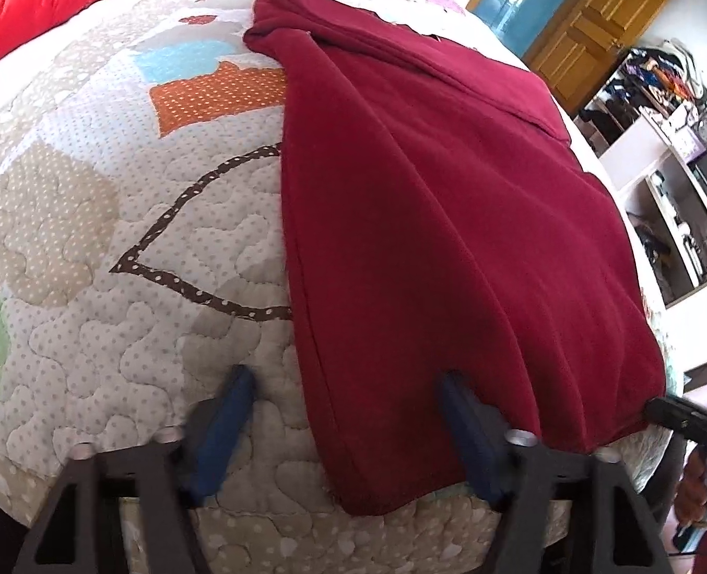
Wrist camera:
| pixel of the bed | (x=88, y=248) |
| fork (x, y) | Not in this picture. |
| dark red garment (x, y) | (x=427, y=216) |
| closer to camera (the surface at (x=400, y=538) vs the surface at (x=174, y=183)) | The surface at (x=400, y=538). |
